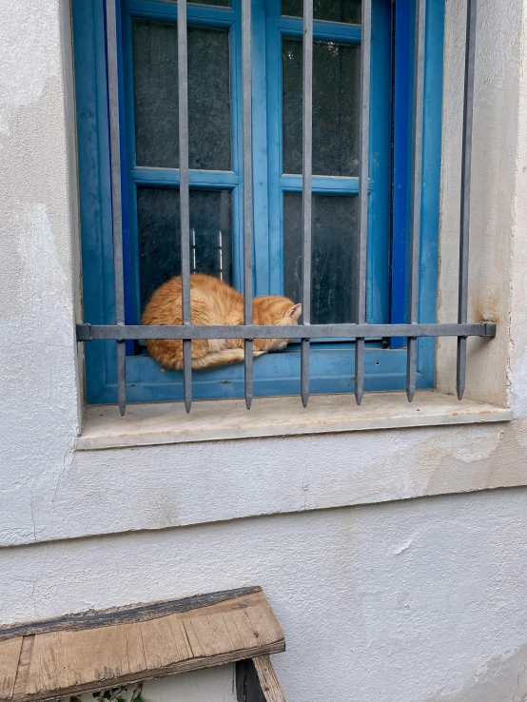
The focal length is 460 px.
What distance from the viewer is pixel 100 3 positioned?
171 cm

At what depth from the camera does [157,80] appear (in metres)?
1.85

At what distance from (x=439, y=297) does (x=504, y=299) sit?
347 millimetres

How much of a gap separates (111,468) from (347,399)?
37.4 inches

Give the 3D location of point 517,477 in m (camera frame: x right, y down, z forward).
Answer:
(0.95, 0.48, 1.74)

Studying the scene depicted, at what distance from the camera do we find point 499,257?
1738mm

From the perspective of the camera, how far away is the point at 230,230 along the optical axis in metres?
2.00

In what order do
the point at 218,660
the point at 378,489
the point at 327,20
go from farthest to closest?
1. the point at 327,20
2. the point at 378,489
3. the point at 218,660

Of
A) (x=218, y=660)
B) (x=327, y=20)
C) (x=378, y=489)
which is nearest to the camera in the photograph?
(x=218, y=660)

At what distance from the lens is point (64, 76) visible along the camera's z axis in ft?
4.33

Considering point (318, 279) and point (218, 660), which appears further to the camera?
point (318, 279)

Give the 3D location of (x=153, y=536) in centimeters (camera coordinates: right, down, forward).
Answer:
(-34, 58, 145)

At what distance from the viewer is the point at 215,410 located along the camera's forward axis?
5.55ft

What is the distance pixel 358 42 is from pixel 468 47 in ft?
1.95

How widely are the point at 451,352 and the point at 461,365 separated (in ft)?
1.11

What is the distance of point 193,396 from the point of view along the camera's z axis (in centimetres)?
190

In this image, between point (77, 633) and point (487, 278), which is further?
point (487, 278)

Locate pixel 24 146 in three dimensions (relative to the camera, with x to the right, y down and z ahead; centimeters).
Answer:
(-66, -57, 128)

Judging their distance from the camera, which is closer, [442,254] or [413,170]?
[413,170]

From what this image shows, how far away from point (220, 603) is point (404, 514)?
71 cm

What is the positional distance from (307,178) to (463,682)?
78.0 inches

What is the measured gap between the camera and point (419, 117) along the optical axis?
1577mm

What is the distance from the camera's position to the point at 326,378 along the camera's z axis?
2025 millimetres
